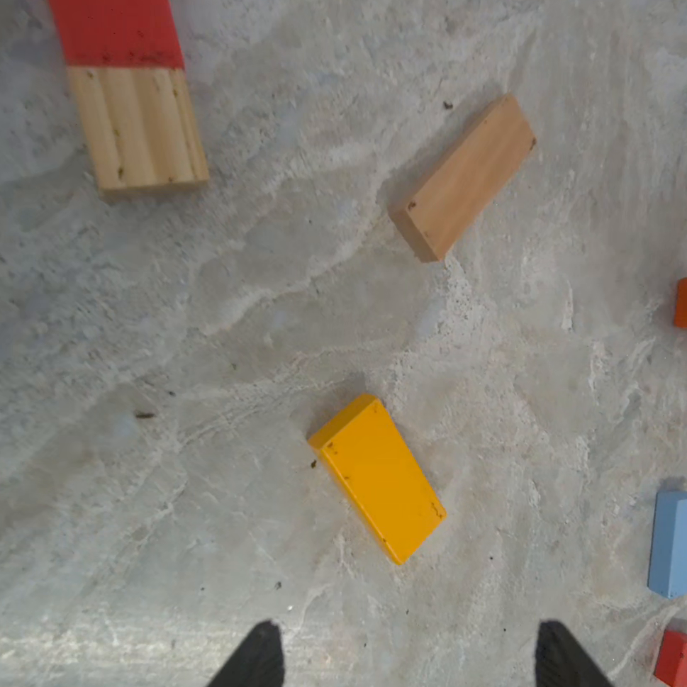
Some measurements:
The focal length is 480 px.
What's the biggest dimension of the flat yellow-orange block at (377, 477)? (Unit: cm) Roughly 6 centimetres
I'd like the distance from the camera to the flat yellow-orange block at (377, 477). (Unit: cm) Roughly 18 centimetres
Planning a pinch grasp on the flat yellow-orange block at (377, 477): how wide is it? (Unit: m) Roughly 0.03 metres
